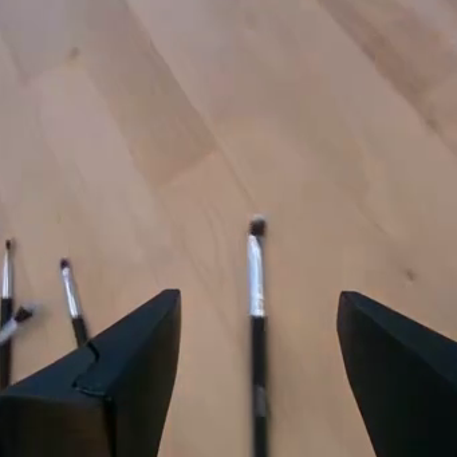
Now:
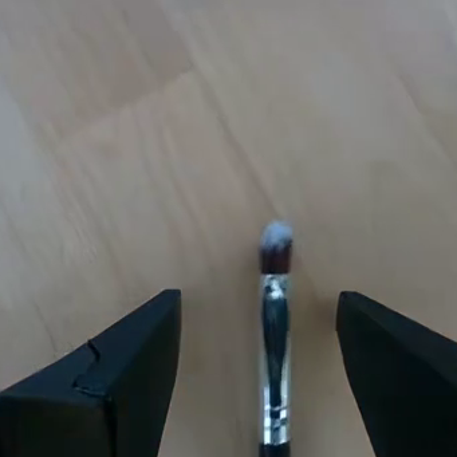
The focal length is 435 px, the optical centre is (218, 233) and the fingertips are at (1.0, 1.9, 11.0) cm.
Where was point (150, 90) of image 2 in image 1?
[197, 160]
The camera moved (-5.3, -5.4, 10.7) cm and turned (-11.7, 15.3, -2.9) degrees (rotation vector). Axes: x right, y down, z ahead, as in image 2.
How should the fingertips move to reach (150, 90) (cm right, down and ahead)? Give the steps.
Same point in image 1: (197, 160)
Lens distortion: small
Corrected for the turn = (197, 160) rotated by (11.7, -15.3, 2.9) degrees = (77, 53)
Parallax in x = 77 - 150 = -73 px
Pixels from centre = 77 - 218 = -141 px
Depth = (focal length * move right - pixels from centre * move ahead) / parallax = (435 * (-5.3) - (-141) * 10.7) / (-73) = (-2305.5 - (-1508.7)) / (-73) = -796.8 / (-73) = 10.9 cm
Right of the camera = (x - centre x) * depth / focal length = (150 - 218) * 10.9 / 435 = -1.7 cm
Down from the camera = (y - centre y) * depth / focal length = (90 - 233) * 10.9 / 435 = -3.6 cm
Offset = (right, down, depth) - fingertips = (-1.7, -3.6, 10.9) - (1.0, 1.9, 11.0) = (-2.7, -5.5, -0.1) cm
Between the fingers? no
